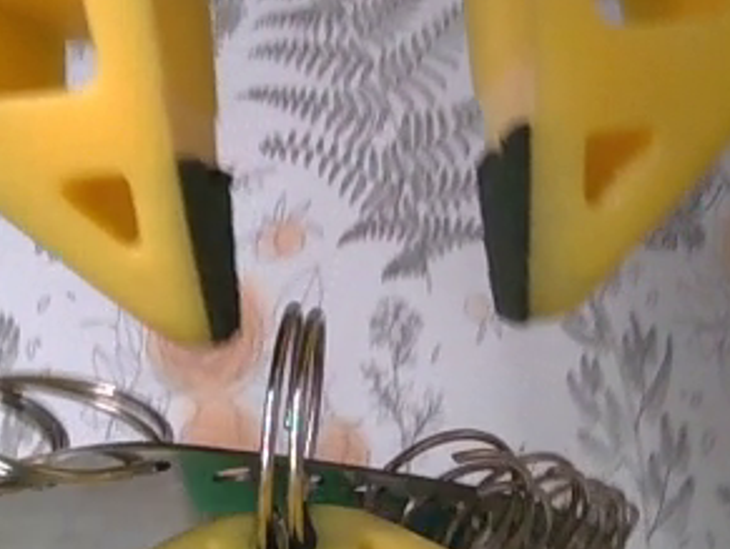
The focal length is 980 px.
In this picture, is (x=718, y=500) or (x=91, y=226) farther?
(x=718, y=500)

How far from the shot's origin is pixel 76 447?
0.304 meters

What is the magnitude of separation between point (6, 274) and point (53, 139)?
279 millimetres

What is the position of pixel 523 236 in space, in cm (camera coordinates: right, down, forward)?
(1.2, -0.3, 7.5)

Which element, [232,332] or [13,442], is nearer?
[232,332]

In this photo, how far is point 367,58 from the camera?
1.181 ft

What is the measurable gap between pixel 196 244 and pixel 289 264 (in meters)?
0.261

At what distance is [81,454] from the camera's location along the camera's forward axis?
302 millimetres

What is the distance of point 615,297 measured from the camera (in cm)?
33.5

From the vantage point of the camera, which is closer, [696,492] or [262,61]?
[696,492]

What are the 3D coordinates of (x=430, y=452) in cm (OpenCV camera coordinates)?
(2.0, 5.5, 31.6)

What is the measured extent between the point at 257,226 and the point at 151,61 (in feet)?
0.895

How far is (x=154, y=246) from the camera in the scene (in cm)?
7.1

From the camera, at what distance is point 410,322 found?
1.078 feet

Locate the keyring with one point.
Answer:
(292, 367)

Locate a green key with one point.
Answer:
(211, 462)

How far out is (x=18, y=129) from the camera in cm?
6.6

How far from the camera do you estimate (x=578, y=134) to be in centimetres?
6.9
